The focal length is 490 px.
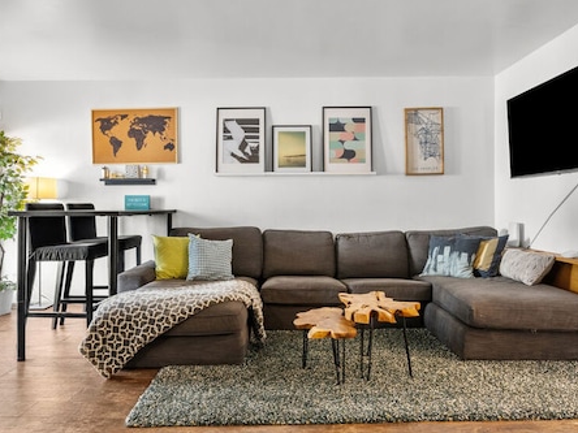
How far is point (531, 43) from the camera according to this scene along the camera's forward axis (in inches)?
165

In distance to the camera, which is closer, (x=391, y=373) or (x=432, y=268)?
(x=391, y=373)

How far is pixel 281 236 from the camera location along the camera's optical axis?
15.8 feet

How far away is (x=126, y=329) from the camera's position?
10.3 feet

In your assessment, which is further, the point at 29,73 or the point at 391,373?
the point at 29,73

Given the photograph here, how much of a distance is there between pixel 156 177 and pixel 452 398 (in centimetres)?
366

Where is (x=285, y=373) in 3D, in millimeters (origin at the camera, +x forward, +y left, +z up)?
(3111, 21, -982)

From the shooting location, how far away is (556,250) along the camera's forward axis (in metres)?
4.10

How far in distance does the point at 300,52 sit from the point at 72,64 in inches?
85.4

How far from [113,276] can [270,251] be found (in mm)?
1601

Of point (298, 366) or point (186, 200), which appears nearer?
point (298, 366)

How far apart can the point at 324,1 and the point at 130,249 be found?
10.1ft

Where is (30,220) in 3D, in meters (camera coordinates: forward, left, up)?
(3.76, 1.98, -0.03)

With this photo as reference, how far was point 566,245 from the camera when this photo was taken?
12.9 feet

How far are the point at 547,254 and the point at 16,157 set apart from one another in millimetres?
4914

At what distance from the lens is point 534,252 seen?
3960 mm

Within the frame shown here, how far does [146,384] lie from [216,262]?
1.39 meters

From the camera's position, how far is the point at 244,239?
4.73 meters

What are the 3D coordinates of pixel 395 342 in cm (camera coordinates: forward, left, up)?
(388, -82, -98)

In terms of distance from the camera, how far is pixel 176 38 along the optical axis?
393 cm

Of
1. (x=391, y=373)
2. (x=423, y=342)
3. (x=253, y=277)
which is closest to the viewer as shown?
(x=391, y=373)

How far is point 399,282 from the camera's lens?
4226 millimetres

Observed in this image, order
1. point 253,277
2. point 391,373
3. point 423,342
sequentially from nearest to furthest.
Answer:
point 391,373 → point 423,342 → point 253,277
